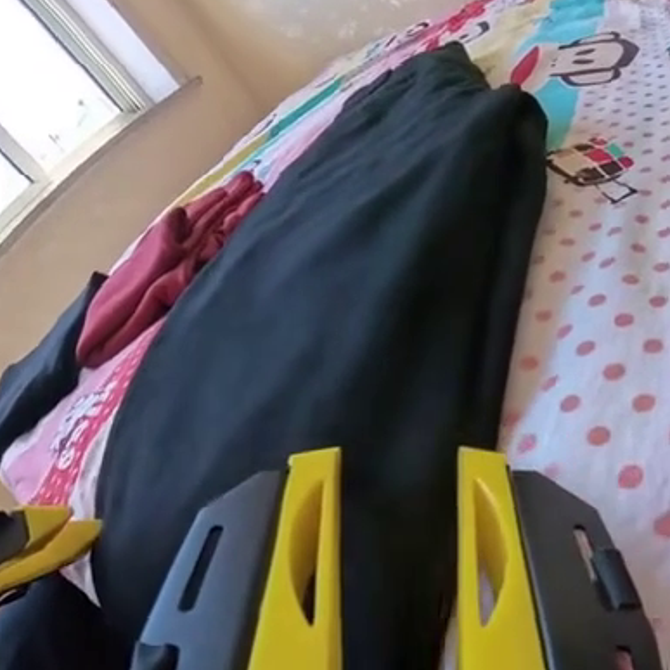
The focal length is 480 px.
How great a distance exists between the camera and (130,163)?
169.6 centimetres

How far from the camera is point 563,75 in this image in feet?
1.590

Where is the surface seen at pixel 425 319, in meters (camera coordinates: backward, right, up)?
(-0.236, 0.043, 0.008)

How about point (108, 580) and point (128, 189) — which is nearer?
point (108, 580)

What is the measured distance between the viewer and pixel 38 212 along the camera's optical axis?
150.0 cm

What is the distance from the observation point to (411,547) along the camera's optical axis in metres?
0.155

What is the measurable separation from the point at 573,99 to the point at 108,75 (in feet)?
6.715

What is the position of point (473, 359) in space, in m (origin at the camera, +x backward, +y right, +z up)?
(-0.213, 0.062, -0.009)

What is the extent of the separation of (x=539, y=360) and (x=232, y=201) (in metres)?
0.639

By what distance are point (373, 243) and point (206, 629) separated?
0.267m

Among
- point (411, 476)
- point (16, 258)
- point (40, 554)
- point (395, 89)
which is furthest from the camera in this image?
point (16, 258)

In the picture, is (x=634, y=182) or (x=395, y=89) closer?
(x=634, y=182)

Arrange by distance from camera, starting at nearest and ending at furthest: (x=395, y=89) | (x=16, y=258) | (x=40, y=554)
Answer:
(x=40, y=554) < (x=395, y=89) < (x=16, y=258)

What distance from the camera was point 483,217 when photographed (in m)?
0.282

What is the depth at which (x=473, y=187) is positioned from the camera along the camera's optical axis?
0.986 ft

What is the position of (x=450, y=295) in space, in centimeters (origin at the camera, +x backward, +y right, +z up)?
(-24.4, 5.8, 2.1)

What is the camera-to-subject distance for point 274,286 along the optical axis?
0.369 meters

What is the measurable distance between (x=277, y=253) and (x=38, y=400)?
0.455 meters

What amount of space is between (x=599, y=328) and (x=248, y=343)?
8.62 inches

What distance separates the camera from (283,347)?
0.288m

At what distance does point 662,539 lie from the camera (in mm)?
110

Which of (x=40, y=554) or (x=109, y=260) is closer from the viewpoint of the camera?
(x=40, y=554)

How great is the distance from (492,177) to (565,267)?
0.315ft
